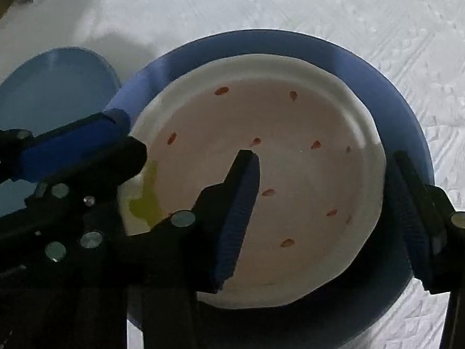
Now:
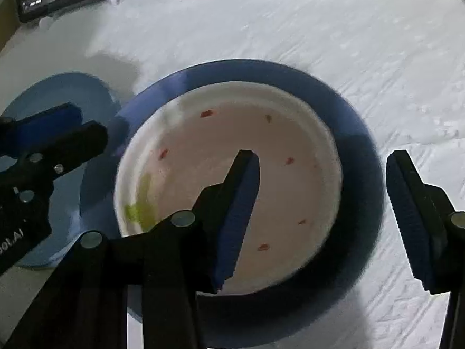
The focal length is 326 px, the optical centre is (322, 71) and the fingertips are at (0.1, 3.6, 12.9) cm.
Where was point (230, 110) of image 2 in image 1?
[249, 86]
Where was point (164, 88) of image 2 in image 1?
[171, 63]
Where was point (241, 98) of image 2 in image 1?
[261, 73]
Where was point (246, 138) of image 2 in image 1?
[265, 118]
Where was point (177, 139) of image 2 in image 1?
[187, 121]
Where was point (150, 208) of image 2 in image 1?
[155, 201]
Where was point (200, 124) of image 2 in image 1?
[213, 104]
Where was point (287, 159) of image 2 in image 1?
[313, 142]
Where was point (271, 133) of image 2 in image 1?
[295, 112]
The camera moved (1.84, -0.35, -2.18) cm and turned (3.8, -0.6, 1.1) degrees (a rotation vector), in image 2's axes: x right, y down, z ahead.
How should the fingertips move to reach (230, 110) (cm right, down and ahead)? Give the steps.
Match in image 1: (249, 86)
Lens distortion: small
With the camera's turn undone = (249, 86) rotated by (-3.8, 0.6, -1.1) degrees = (253, 109)
Disparity in x = 253 − 230 = 23 px
Pixels from centre = 253 − 322 = -69 px
Depth = (focal length × move right − pixels from centre × move ahead) ÷ disparity = (326 × 1.84 − (-69) × (-2.18)) ÷ 23 = (599.84 − 150.42) ÷ 23 = 449.42 ÷ 23 = 19.5 cm
Right of the camera ≈ -5.7 cm
Down from the camera ≈ 2.4 cm
From the fingertips = (right, down, depth) − fingertips = (-5.7, 2.4, 19.5) − (0.1, 3.6, 12.9) = (-5.8, -1.2, 6.6) cm
Between the fingers? no
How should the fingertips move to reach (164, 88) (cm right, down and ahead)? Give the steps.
Match in image 1: (171, 63)
Lens distortion: too large to triangulate
Depth ≈ 19.1 cm
Right of the camera ≈ -10.1 cm
Down from the camera ≈ 1.1 cm
From the fingertips = (right, down, depth) − fingertips = (-10.1, 1.1, 19.1) − (0.1, 3.6, 12.9) = (-10.2, -2.5, 6.2) cm
Between the fingers? no
